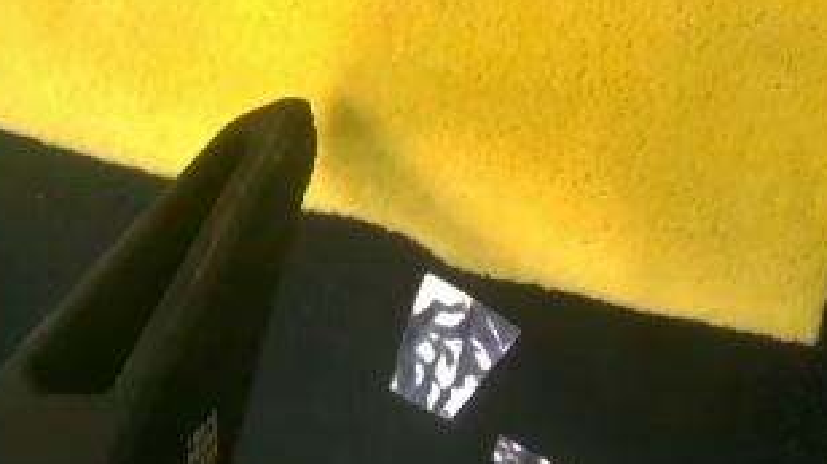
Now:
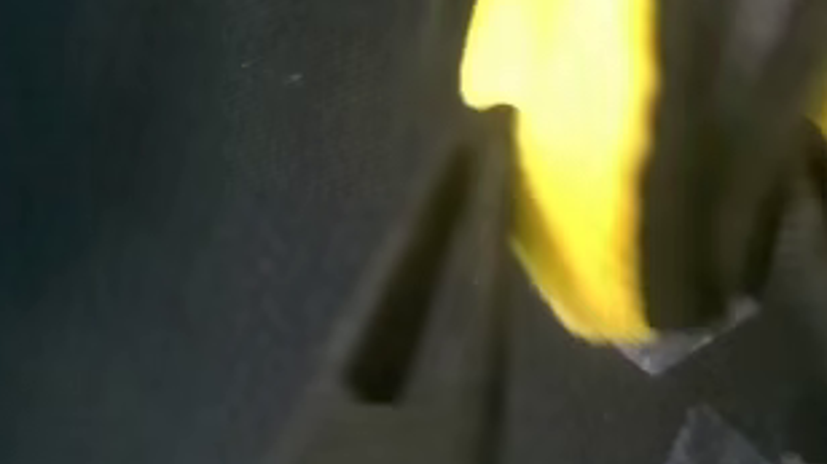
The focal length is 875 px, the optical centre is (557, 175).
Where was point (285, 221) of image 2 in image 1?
hidden
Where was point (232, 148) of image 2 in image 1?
[21, 277]
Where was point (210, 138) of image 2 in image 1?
[0, 271]
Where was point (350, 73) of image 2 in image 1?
[87, 179]
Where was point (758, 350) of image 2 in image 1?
[541, 371]
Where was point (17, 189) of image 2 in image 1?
out of view
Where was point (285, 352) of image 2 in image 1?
hidden
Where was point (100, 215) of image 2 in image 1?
out of view
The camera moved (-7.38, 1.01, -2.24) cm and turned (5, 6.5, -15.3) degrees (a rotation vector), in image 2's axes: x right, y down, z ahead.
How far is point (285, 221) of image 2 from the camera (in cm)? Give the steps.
Match in image 1: hidden, so can't triangulate
Estimated depth ≈ 20.6 cm
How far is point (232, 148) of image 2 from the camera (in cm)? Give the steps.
Match in image 1: (21, 277)
Lens distortion: small
Without the rotation = (21, 277) rotated by (-5, -6.5, 15.3) degrees = (-150, 193)
Shift in x = -150 − 232 = -382 px
Pixels from centre = -150 − 557 = -707 px
Depth = (focal length × move right − pixels from centre × move ahead) / shift = (875 × (-7.38) − (-707) × (-2.24)) / (-382) = (-6457.5 − 1583.68) / (-382) = -8041.18 / (-382) = 21.1 cm
